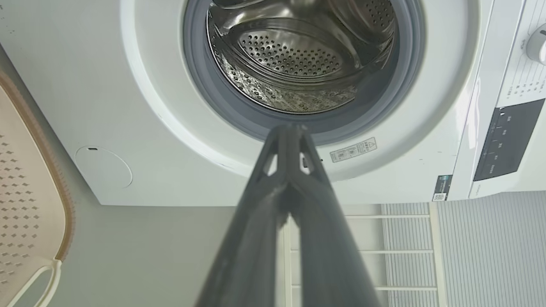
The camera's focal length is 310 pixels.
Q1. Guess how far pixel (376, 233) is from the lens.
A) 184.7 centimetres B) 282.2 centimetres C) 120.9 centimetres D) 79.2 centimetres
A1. A

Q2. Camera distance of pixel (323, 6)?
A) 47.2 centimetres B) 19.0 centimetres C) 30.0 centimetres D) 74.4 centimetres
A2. D

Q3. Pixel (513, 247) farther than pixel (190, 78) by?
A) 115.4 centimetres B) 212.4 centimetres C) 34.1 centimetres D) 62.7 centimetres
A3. A

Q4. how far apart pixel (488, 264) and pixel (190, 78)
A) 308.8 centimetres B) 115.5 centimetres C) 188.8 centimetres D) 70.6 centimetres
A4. C

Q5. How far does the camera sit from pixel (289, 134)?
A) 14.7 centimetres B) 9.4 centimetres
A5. B

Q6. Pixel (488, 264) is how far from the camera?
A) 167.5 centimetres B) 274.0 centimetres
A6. A

